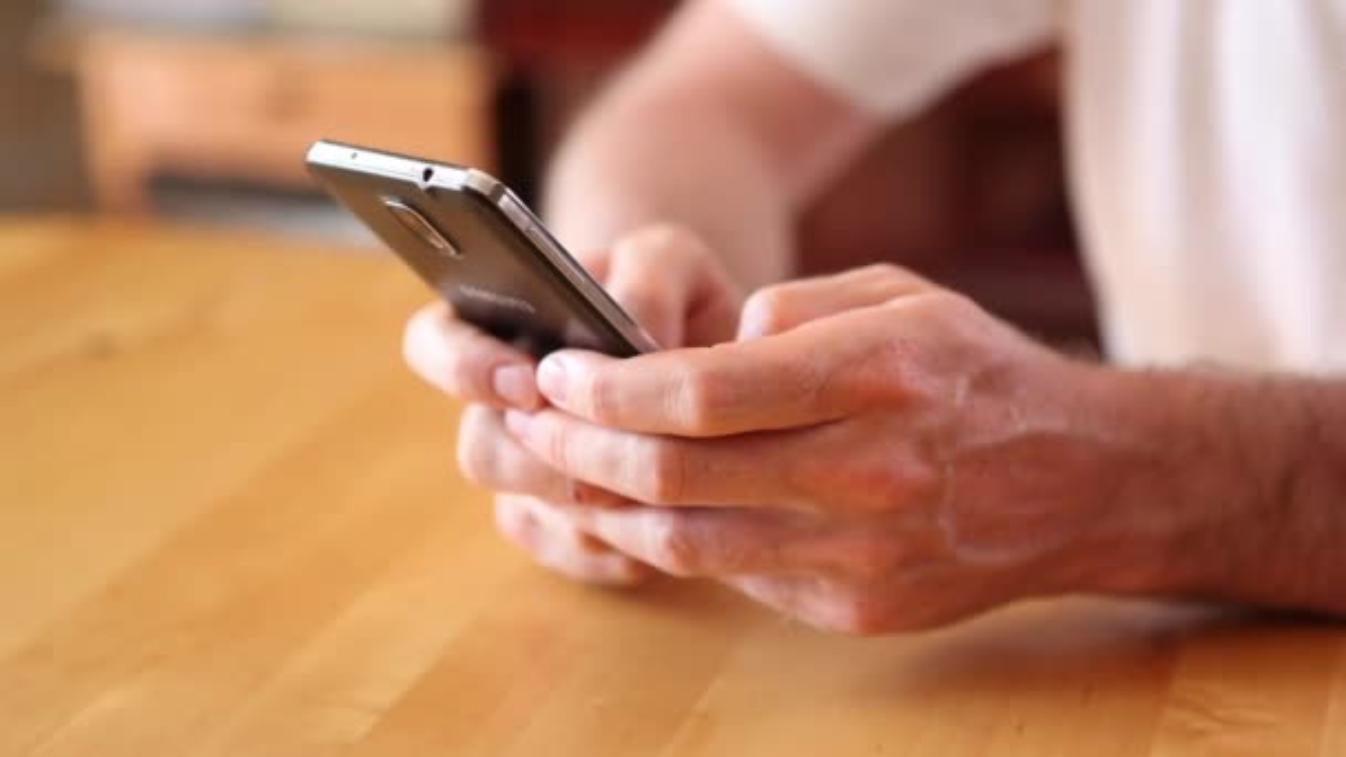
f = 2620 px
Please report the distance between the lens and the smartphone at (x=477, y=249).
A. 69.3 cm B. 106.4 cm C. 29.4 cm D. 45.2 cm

A. 69.3 cm

